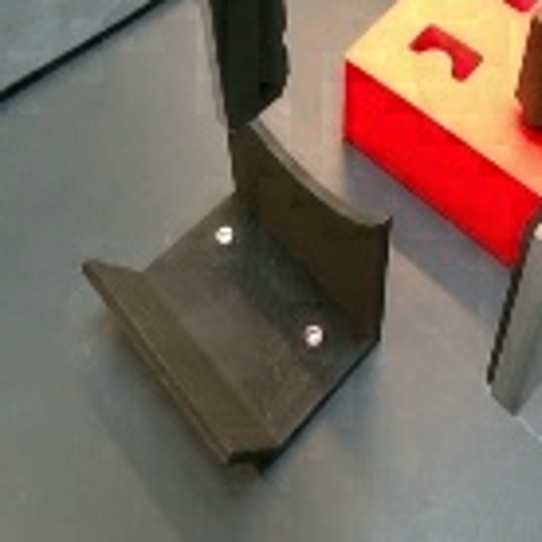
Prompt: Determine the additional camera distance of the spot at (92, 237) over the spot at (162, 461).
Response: 7.8 centimetres

